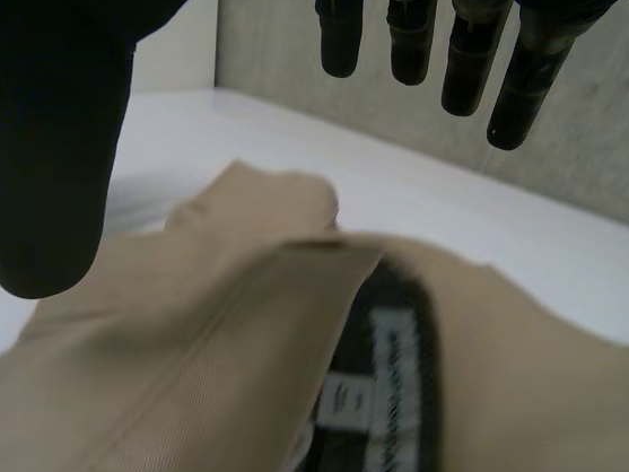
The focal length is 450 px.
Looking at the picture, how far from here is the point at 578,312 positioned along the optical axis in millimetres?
387

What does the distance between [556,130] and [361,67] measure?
31.6 centimetres

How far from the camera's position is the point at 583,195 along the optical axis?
0.60 metres

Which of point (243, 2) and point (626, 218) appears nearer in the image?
point (626, 218)

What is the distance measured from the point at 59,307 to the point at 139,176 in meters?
0.22

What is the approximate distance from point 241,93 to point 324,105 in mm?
203

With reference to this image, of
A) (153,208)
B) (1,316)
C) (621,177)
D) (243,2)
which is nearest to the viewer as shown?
(1,316)

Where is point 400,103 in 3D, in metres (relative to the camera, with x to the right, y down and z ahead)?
(0.138, -0.213, 0.718)

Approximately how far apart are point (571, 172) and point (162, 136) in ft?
1.81

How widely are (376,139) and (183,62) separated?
15.65 inches

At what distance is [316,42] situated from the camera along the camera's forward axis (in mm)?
773

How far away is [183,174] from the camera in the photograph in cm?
48.1

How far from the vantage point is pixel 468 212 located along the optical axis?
53.0 centimetres

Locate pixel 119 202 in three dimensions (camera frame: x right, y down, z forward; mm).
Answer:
(-176, -30, 404)

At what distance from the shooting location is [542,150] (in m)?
0.62

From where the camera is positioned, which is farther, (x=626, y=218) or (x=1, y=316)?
(x=626, y=218)

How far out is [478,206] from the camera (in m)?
0.56

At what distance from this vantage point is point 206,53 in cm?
87.9

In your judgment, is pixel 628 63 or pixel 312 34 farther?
pixel 312 34

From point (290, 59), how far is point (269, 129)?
20.0cm

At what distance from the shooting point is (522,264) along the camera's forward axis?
43.6cm

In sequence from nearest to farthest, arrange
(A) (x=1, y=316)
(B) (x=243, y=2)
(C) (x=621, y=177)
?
(A) (x=1, y=316) → (C) (x=621, y=177) → (B) (x=243, y=2)

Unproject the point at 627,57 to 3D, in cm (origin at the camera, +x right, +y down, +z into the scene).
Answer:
(37.9, -21.7, 53.4)
